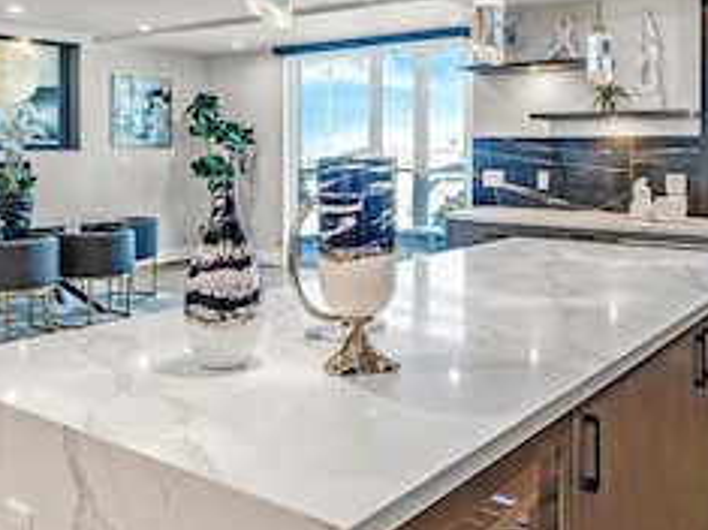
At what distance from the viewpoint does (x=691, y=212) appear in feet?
16.2

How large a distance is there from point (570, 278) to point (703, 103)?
2664 mm

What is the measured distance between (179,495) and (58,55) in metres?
8.06

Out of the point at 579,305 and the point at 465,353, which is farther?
the point at 579,305

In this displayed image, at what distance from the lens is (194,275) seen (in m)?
1.67

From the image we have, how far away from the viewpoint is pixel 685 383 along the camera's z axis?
87.9 inches

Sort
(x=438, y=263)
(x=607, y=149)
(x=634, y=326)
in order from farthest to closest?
(x=607, y=149), (x=438, y=263), (x=634, y=326)

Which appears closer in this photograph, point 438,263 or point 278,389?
point 278,389

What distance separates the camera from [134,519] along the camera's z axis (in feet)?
4.25

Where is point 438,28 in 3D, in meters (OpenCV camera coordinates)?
(0.80, -2.23, 7.52)

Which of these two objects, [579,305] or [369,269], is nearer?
[369,269]

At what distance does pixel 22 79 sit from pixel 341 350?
7.37 metres

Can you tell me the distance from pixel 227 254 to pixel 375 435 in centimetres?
50

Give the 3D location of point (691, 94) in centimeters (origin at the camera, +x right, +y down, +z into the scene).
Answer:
(204, -103, 482)

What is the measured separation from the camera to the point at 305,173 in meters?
8.91

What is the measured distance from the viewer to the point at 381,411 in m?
1.44

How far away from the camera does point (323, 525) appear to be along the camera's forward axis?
1.04 meters

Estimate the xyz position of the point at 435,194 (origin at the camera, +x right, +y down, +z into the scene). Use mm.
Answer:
(785, -700, 7827)

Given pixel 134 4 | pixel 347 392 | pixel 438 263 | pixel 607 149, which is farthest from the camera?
pixel 134 4

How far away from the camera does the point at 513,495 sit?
4.80 ft

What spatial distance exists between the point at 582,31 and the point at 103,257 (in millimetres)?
3743

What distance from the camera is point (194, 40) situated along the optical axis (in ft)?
28.0

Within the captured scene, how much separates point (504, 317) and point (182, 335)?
0.80 meters
